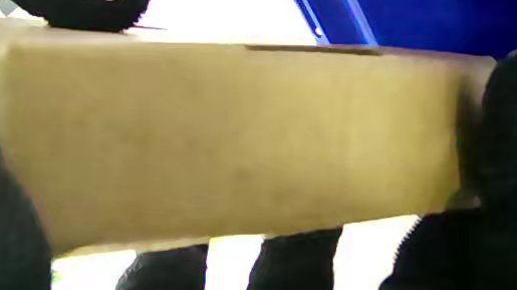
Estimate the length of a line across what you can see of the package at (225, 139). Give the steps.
True size ≈ 3.3 cm
Endpoints: (218, 236), (233, 44)
Size in the image = √((233 − 218)² + (236 − 44)²) = 193 px
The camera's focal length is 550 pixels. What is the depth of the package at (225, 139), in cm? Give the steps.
Distance from the camera = focal length × true size ÷ size in the image = 550 × 3.3 ÷ 193 = 9.4 cm
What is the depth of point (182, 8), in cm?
69.7
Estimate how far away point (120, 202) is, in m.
0.086
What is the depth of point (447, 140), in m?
0.118
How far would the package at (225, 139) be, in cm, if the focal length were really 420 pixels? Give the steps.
Distance from the camera = focal length × true size ÷ size in the image = 420 × 3.3 ÷ 193 = 7.2 cm
